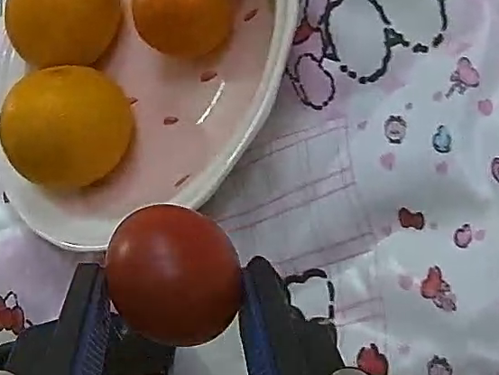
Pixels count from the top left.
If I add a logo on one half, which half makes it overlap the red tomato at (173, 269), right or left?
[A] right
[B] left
B
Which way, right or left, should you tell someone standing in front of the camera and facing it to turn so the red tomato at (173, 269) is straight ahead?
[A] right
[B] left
A
